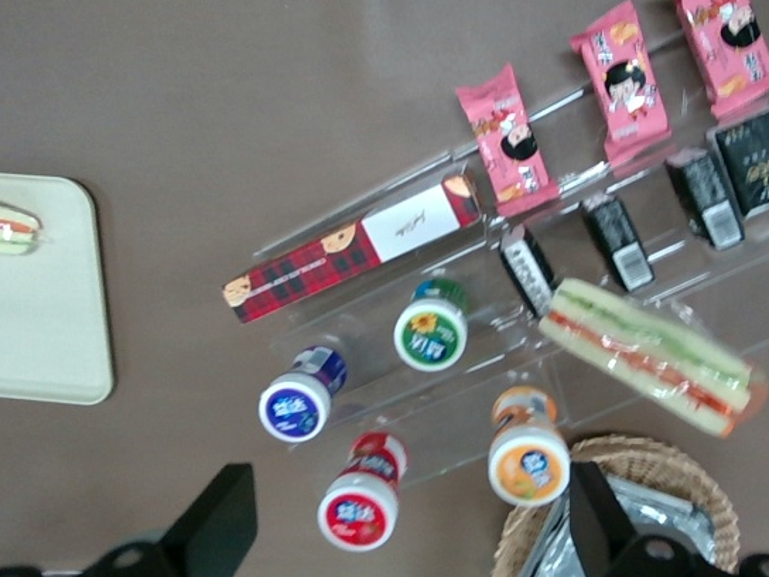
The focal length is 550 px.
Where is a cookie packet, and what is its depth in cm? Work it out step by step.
Location: (717, 14)
Edge pixels: (690, 44), (755, 18)
Apparent span = sqrt((755 - 690)**2 + (44 - 18)**2) = 70 px
True span ~ 5.3 cm
Depth = focal length * true span / apparent span = 550 * 5.3 / 70 = 41.6 cm
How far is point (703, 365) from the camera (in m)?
0.334
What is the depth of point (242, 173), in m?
0.567
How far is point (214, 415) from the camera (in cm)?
64.1
